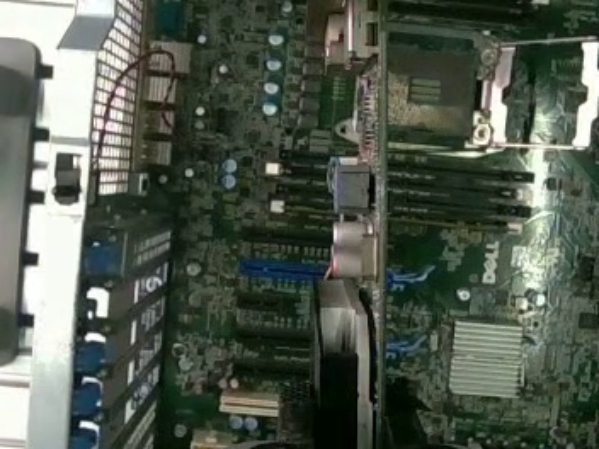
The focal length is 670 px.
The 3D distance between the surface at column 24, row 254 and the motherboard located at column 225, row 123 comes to 15.7 cm.
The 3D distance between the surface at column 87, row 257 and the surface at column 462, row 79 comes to 24.4 cm.
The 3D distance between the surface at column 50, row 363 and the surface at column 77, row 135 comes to 8.9 cm.
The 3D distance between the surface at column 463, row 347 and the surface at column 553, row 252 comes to 8.0 cm.
